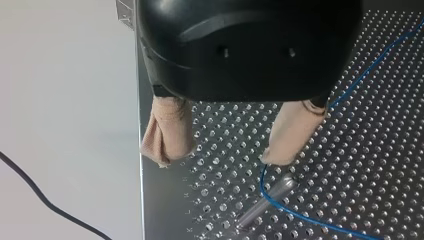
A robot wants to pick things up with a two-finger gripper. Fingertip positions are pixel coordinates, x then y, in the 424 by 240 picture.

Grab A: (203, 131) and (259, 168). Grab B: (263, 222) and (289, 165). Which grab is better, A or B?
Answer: B

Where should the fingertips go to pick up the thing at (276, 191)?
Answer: [[251, 210], [301, 175]]

